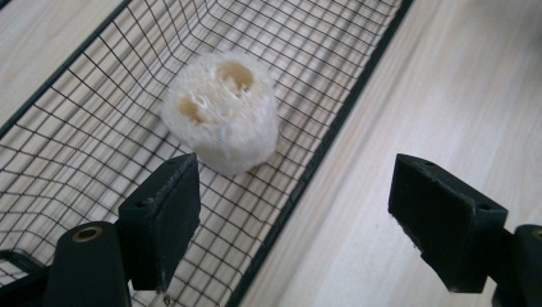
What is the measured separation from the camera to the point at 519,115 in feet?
0.807

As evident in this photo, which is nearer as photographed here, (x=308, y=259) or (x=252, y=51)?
(x=308, y=259)

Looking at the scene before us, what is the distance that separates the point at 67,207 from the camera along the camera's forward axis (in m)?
0.203

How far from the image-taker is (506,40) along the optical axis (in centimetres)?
26.6

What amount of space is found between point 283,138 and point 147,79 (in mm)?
125

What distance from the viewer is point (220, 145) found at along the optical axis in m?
0.135

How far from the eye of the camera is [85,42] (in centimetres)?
15.6

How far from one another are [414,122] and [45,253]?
0.303m

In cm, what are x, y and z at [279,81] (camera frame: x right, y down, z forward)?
(0.7, -6.3, 24.0)

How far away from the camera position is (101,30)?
0.527ft

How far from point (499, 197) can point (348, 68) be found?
0.164 m

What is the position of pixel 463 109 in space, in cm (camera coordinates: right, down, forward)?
(17.1, -3.9, 24.5)

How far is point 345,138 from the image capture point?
231mm

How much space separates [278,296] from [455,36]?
283 mm

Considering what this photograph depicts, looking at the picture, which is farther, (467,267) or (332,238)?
(332,238)

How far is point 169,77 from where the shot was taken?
0.236 meters

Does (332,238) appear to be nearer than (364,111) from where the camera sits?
Yes

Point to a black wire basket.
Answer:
(78, 134)
